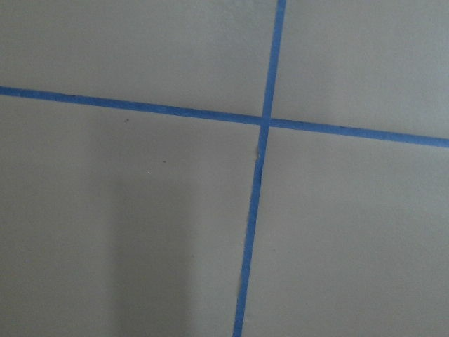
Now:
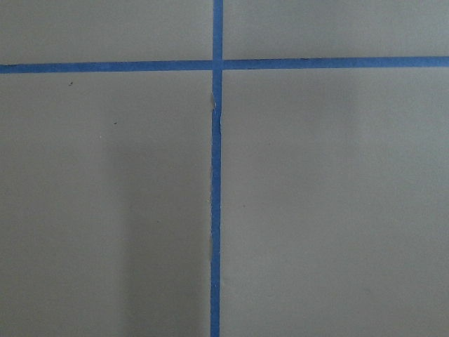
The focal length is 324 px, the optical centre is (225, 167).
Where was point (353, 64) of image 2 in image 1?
[383, 137]
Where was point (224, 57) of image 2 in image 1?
[272, 116]
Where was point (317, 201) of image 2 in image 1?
[339, 252]
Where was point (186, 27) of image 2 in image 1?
[241, 85]
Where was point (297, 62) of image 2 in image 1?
[335, 128]
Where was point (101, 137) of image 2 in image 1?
[149, 172]
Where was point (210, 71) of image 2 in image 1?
[258, 126]
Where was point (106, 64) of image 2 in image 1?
[163, 106]
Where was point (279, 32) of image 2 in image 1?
[322, 101]
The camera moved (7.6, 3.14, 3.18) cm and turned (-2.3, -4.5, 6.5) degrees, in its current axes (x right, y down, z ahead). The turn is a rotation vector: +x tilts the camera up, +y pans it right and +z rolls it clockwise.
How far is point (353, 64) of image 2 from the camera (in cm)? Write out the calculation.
Match in image 1: (383, 137)
Lens distortion: small
With the camera's turn undone = (383, 137) rotated by (2.3, 4.5, -6.5) degrees = (411, 102)
Parallax in x = 411 - 353 = 58 px
Pixels from centre = 411 - 225 = 186 px
Depth = (focal length * move right - pixels from centre * move ahead) / parallax = (324 * 7.6 - 186 * 3.18) / 58 = (2462.4 - 591.48) / 58 = 1870.92 / 58 = 32.3 cm
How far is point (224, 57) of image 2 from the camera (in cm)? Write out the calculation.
Match in image 1: (272, 116)
Lens distortion: small
With the camera's turn undone = (272, 116) rotated by (2.3, 4.5, -6.5) degrees = (292, 95)
Parallax in x = 292 - 224 = 68 px
Pixels from centre = 292 - 225 = 67 px
Depth = (focal length * move right - pixels from centre * move ahead) / parallax = (324 * 7.6 - 67 * 3.18) / 68 = (2462.4 - 213.06) / 68 = 2249.34 / 68 = 33.1 cm
